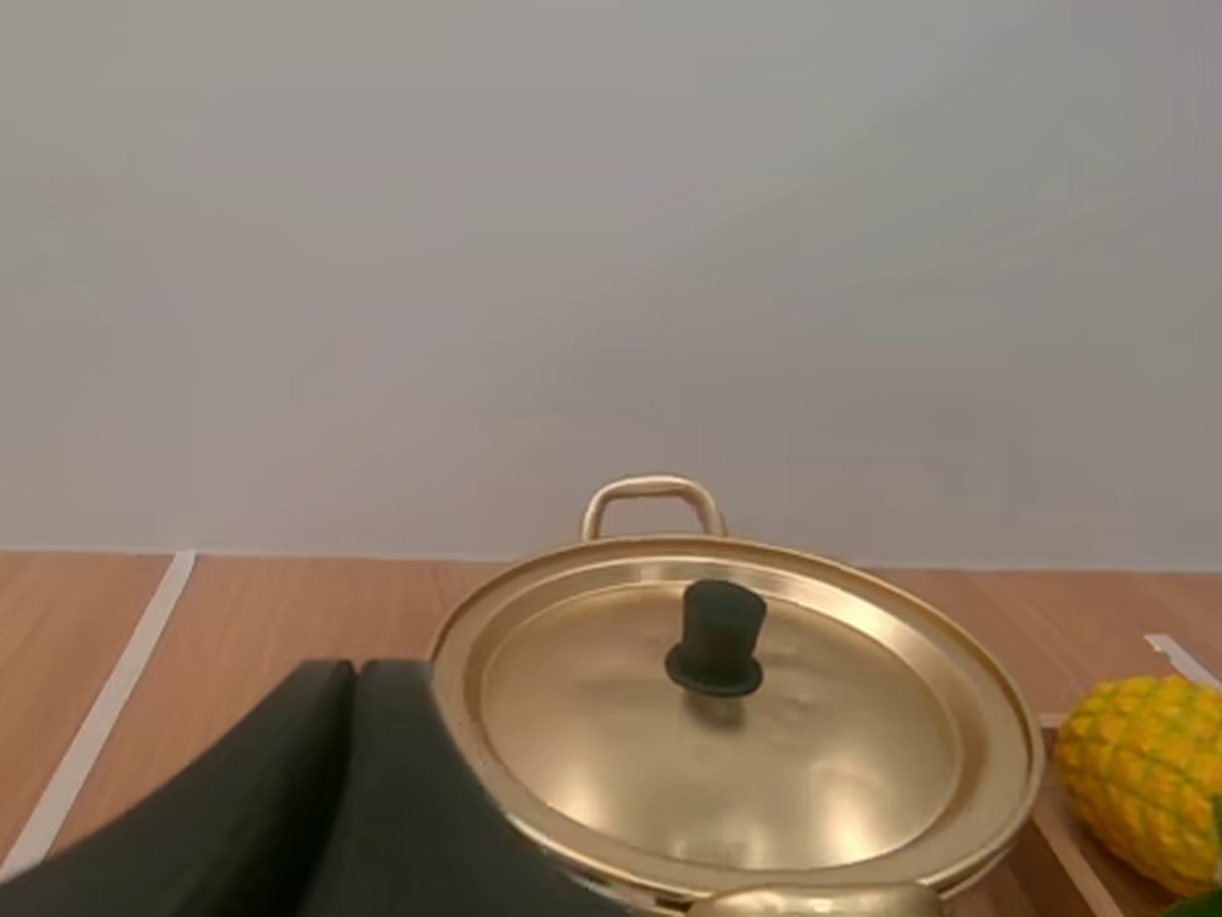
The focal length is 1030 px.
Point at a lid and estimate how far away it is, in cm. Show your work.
Position in the image: (710, 713)
Endpoints: (476, 593), (995, 859)
Apparent size = sqrt((995 - 476)^2 + (859 - 593)^2) = 583 px
Actual size: about 16.8 cm
Depth = focal length * actual size / apparent size = 1030 * 16.8 / 583 = 29.7 cm
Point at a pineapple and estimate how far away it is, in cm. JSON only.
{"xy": [1154, 747], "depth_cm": 29.4}
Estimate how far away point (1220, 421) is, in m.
0.474
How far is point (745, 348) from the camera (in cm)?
46.5
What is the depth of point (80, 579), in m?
0.490
